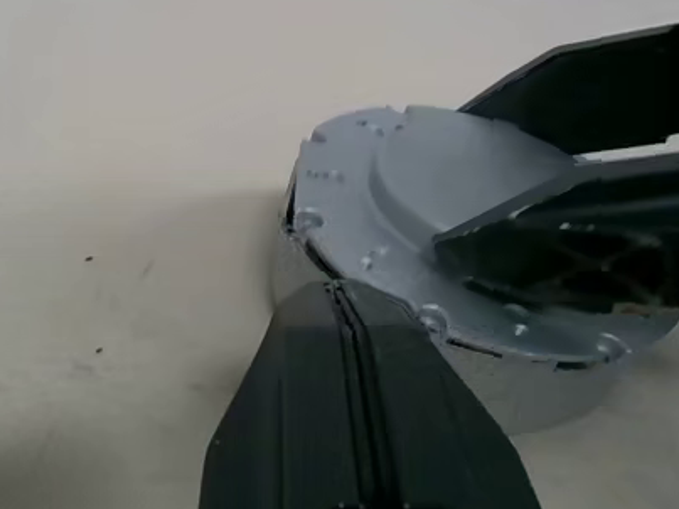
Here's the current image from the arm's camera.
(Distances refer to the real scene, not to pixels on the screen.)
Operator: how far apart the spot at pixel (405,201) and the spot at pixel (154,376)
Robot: 65 millimetres.
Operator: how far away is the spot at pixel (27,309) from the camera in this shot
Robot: 142 millimetres.
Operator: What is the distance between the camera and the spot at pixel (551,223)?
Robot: 111 millimetres.
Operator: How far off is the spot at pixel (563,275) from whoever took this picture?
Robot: 114 millimetres.
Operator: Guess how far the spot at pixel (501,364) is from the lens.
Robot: 125 millimetres.
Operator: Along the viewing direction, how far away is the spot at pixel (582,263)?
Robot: 111 millimetres.
